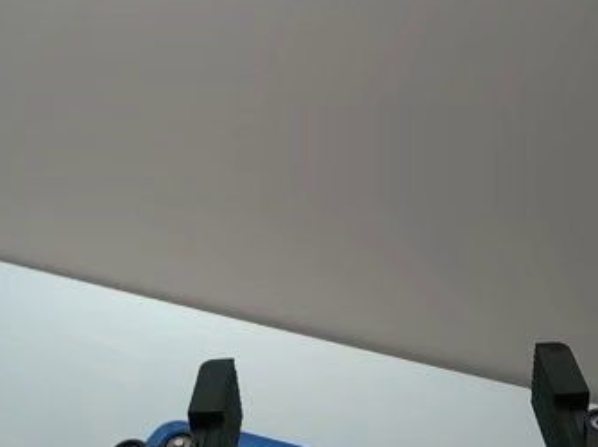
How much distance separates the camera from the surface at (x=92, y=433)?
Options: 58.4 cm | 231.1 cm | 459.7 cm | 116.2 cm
58.4 cm
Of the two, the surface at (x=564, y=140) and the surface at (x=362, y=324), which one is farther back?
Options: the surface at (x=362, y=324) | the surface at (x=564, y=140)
the surface at (x=362, y=324)
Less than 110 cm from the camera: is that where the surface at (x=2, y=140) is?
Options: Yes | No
Yes
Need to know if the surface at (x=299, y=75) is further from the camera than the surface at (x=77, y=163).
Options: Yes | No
No
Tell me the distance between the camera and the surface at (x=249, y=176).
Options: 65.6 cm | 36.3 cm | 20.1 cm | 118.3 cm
65.6 cm
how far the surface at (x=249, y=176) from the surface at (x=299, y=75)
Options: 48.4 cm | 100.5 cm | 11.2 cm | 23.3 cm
11.2 cm
